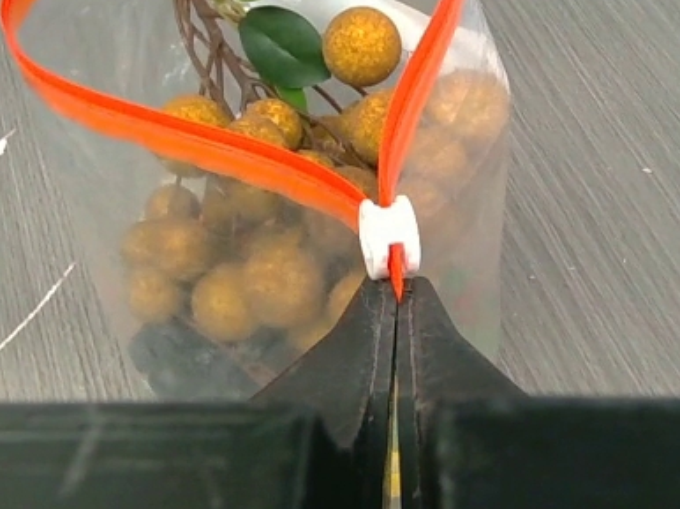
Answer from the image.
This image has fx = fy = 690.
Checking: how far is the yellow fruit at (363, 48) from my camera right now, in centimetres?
23.3 cm
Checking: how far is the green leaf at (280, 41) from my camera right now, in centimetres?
25.0 cm
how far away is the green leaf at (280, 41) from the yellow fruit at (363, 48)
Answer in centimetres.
3.6 cm
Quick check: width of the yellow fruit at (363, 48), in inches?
1.0 in
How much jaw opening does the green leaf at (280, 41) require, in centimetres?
2.9 cm
